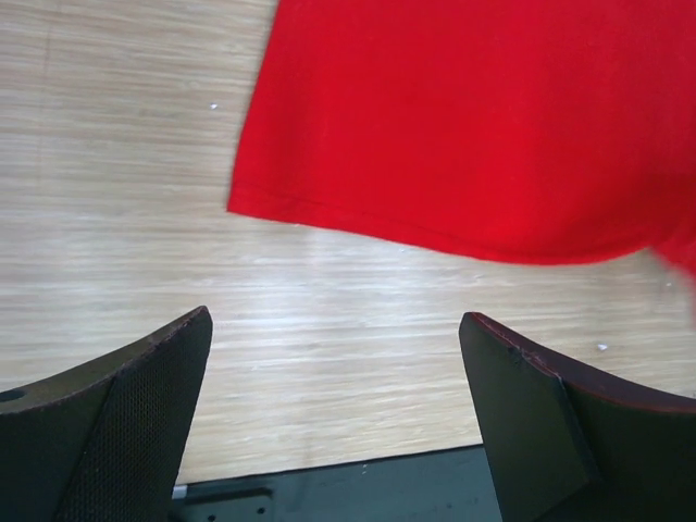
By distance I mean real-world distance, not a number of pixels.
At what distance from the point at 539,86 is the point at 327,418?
1.123ft

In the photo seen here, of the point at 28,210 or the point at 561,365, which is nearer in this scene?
the point at 561,365

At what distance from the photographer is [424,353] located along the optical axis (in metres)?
0.39

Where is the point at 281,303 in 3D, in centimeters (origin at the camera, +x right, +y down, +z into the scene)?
(-5.5, 3.2, 34.3)

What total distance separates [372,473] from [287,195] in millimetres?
266

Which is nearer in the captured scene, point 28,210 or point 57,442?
point 57,442

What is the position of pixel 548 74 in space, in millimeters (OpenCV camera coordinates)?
(173, -164, 366)

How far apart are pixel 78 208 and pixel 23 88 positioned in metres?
0.08

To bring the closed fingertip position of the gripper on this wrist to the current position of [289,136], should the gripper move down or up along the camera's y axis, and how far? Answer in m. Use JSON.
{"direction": "up", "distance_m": 0.113}

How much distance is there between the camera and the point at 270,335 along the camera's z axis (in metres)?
0.34

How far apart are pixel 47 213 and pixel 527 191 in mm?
379

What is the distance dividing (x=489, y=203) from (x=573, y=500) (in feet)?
1.05

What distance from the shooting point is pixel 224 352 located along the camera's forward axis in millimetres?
338

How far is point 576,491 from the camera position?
7.7 cm

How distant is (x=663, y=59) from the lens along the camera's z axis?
39.6 centimetres

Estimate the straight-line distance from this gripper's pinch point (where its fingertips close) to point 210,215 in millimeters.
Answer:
200

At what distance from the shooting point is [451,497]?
42.4 centimetres

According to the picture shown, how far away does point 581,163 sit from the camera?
392mm

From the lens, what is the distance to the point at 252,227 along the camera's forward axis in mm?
325

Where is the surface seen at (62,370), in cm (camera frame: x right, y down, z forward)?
(-20.8, 7.8, 30.7)

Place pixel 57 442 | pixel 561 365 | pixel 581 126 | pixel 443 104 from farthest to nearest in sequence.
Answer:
1. pixel 581 126
2. pixel 443 104
3. pixel 561 365
4. pixel 57 442

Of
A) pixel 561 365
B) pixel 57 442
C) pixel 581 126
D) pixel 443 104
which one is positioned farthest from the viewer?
pixel 581 126

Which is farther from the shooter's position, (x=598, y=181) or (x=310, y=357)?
(x=598, y=181)

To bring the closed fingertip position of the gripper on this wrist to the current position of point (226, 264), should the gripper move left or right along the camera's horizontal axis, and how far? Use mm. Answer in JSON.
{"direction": "left", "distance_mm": 90}

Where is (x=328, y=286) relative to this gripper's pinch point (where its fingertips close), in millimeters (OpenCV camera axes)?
(-13, 1, 202)

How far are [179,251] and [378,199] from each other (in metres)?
0.16

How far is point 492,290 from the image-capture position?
396 mm
